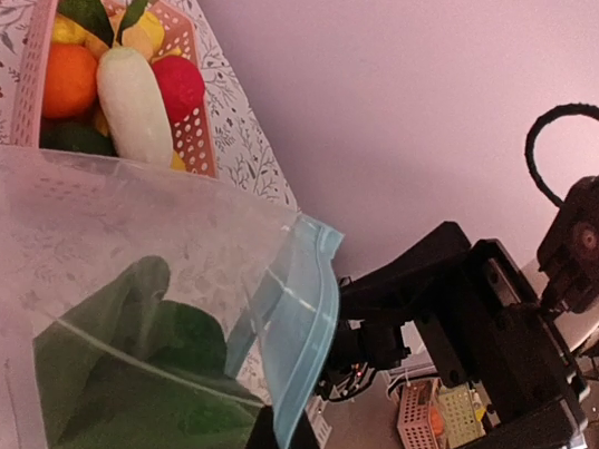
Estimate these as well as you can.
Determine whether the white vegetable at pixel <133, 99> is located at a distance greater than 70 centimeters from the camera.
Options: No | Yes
No
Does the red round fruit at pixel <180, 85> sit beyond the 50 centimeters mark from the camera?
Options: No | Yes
No
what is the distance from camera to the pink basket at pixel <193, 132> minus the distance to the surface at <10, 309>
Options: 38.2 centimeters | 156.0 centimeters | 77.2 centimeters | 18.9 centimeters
18.9 centimeters
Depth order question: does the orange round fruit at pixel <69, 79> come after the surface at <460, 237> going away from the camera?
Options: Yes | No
Yes
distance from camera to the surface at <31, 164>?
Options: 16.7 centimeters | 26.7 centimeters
26.7 centimeters
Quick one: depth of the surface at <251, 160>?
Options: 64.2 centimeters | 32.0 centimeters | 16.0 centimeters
64.2 centimeters
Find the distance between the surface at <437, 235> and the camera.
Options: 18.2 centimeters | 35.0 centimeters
18.2 centimeters
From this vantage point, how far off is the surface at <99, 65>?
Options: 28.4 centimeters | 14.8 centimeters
28.4 centimeters
